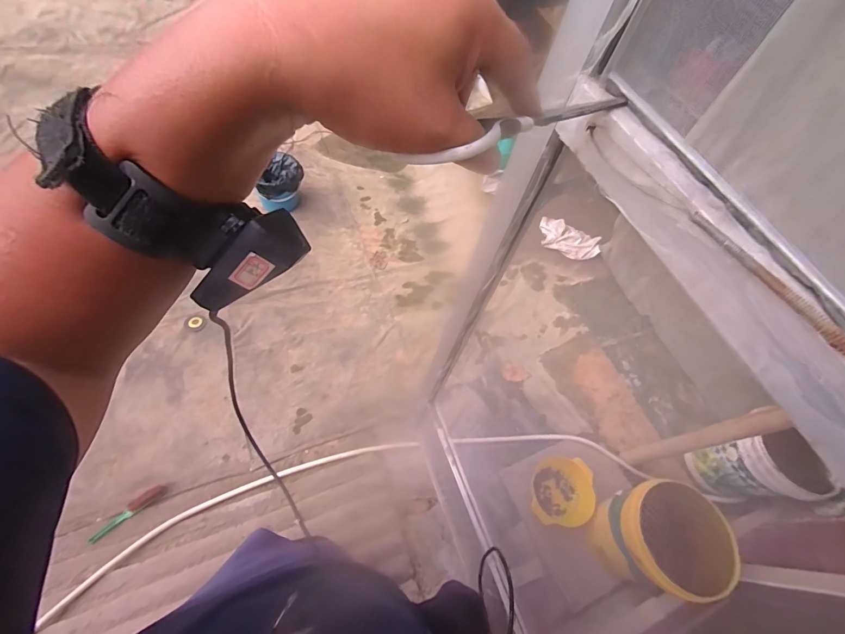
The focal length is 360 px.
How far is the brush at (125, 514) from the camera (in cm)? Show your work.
Opposite edges: (87, 541), (168, 486)
Physical span parallel to the image plane: about 35.0 cm
Span in the image = sqrt((168 - 87)^2 + (541 - 486)^2) = 98 px
Depth = focal length * physical span / span in the image = 360 * 35.0 / 98 = 128.6 cm
